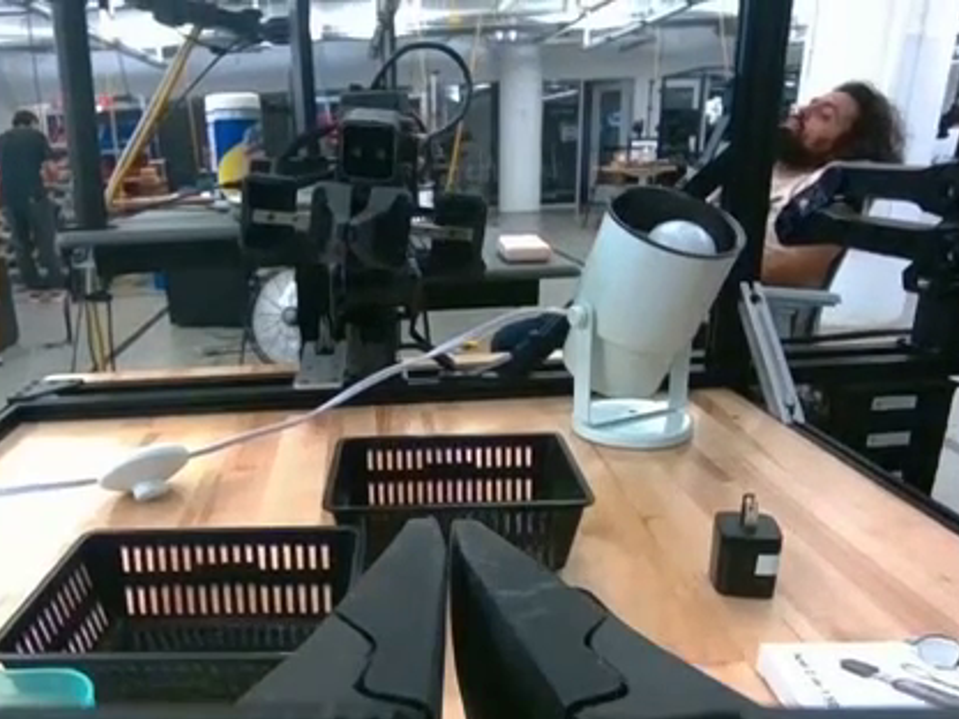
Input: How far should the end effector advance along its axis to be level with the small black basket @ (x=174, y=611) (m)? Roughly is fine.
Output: Approx. 0.25 m.
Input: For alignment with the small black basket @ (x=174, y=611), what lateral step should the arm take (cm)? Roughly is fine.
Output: Roughly 12 cm left.
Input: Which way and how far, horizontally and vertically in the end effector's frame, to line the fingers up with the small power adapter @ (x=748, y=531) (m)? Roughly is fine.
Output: The gripper should go 0.18 m right and 0.13 m down.
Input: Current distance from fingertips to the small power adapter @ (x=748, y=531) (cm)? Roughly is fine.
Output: Distance is 33 cm.
